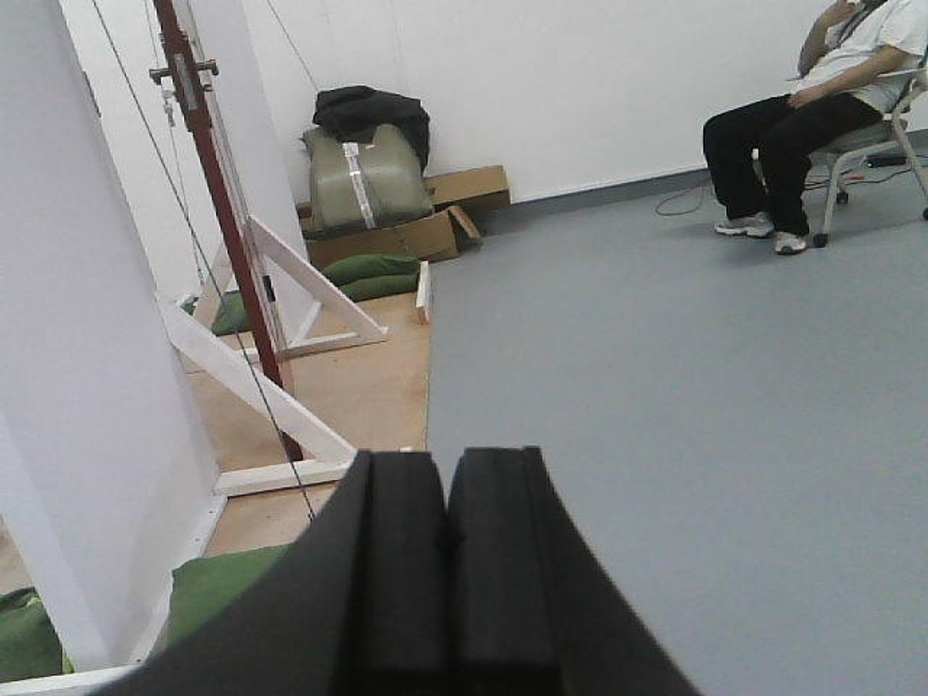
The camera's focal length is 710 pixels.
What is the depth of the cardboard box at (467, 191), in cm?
382.0
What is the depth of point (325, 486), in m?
1.83
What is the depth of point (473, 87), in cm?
389.4
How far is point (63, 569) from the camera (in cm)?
123.2
